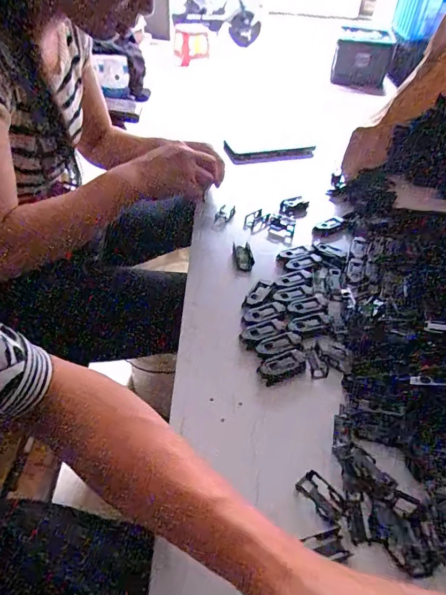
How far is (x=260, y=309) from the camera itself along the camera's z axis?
0.453m

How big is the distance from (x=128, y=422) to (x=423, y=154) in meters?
0.626

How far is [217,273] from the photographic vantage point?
0.542 m

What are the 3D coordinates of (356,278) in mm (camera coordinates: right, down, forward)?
(167, -24, 506)

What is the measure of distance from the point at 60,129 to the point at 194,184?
0.640 ft

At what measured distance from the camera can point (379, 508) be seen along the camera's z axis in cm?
30.4

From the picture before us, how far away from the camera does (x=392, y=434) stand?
345 millimetres

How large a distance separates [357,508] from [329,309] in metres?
0.218

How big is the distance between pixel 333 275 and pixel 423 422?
0.214 metres

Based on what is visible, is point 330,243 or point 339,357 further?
point 330,243

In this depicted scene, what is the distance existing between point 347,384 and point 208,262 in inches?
10.47

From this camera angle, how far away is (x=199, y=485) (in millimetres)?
242

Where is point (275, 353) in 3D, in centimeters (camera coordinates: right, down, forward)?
(5.3, 5.7, 40.8)

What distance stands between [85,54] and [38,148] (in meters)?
0.240

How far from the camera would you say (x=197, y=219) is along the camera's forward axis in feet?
2.062

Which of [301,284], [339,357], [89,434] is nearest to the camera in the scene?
[89,434]

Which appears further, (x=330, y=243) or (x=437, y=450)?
(x=330, y=243)

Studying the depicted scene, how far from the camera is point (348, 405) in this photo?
365 mm

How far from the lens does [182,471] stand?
0.248 m

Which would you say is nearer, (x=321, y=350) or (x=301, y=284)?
(x=321, y=350)

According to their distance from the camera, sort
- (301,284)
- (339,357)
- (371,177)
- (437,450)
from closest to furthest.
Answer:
(437,450)
(339,357)
(301,284)
(371,177)

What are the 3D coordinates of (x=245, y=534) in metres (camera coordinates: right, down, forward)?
(0.012, 0.126, 0.215)

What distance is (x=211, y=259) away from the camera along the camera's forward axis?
1.881ft
